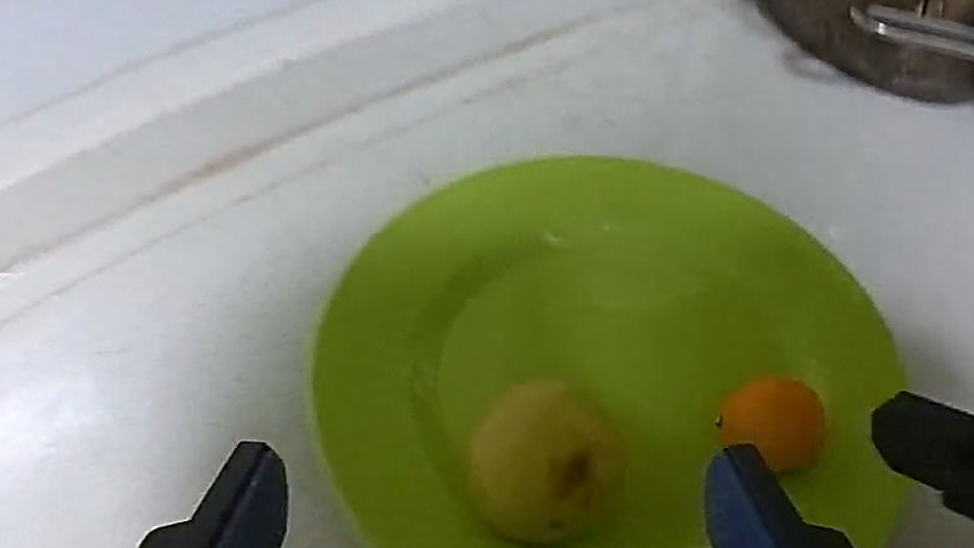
Would the left-right distance between the small orange near (x=771, y=425) and the round yellow-green fruit near (x=543, y=465) start shrinking if the small orange near (x=771, y=425) rolled toward the right of the picture?
1. no
2. yes
1
Which edge should a side-to-side scan start from, right or left, if the small orange near (x=771, y=425) is meant to come after the round yellow-green fruit near (x=543, y=465)?
1. right
2. left
2
